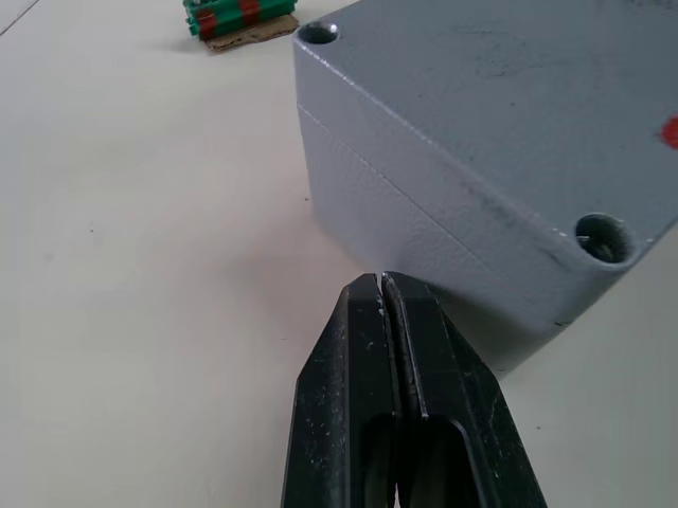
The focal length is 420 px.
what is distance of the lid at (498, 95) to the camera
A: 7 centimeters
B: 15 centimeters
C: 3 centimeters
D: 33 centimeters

A: 7 centimeters

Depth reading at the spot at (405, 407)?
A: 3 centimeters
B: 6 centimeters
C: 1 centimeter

B: 6 centimeters

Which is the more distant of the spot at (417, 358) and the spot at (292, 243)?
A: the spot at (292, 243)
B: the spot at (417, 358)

A: the spot at (292, 243)

